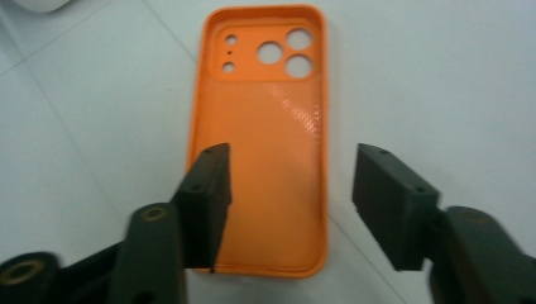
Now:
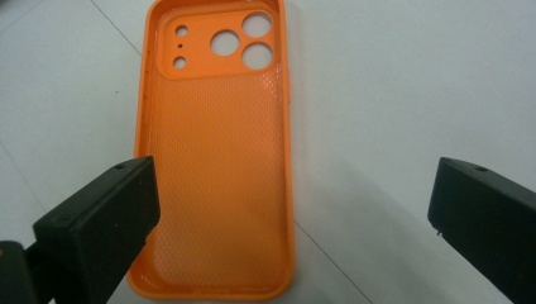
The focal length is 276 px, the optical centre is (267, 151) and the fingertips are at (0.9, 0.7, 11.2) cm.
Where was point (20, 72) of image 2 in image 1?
[83, 66]
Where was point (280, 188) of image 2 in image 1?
[317, 183]
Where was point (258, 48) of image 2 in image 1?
[299, 60]
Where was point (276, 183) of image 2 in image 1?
[313, 178]
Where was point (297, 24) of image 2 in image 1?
[335, 41]
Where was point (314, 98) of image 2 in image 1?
[348, 106]
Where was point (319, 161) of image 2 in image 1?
[351, 161]
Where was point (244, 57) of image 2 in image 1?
[286, 66]
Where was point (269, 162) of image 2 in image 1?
[308, 159]
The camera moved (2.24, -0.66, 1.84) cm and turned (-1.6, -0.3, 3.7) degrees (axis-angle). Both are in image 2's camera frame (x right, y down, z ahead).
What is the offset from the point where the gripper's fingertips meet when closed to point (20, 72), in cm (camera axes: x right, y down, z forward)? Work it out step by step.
In image 1: (83, 66)
Lens distortion: small
Without the rotation = (83, 66) rotated by (1.6, 0.3, -3.7) degrees = (78, 70)
Disparity in x = 78 - 20 = 58 px
Pixels from centre = 78 - 267 = -189 px
Depth = (focal length * move right - pixels from centre * move ahead) / disparity = (276 * 2.24 - (-189) * 1.84) / 58 = (618.24 - (-347.76)) / 58 = 966 / 58 = 16.7 cm
Right of the camera ~ -15.1 cm
Down from the camera ~ -4.8 cm
Offset = (right, down, depth) - fingertips = (-15.1, -4.8, 16.7) - (0.9, 0.7, 11.2) = (-16.0, -5.5, 5.5) cm
Is that point where the fingertips would close? no
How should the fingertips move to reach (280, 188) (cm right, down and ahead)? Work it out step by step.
In image 1: (317, 183)
Lens distortion: small
Without the rotation = (317, 183) rotated by (1.6, 0.3, -3.7) degrees = (320, 172)
Disparity in x = 320 - 280 = 40 px
Pixels from centre = 320 - 267 = 53 px
Depth = (focal length * move right - pixels from centre * move ahead) / disparity = (276 * 2.24 - 53 * 1.84) / 40 = (618.24 - 97.52) / 40 = 520.72 / 40 = 13.0 cm
Right of the camera = (x - centre x) * depth / focal length = (280 - 267) * 13.0 / 276 = 0.6 cm
Down from the camera = (y - centre y) * depth / focal length = (188 - 151) * 13.0 / 276 = 1.7 cm
Offset = (right, down, depth) - fingertips = (0.6, 1.7, 13.0) - (0.9, 0.7, 11.2) = (-0.3, 1.0, 1.8) cm
Is that point where the fingertips would close? maybe
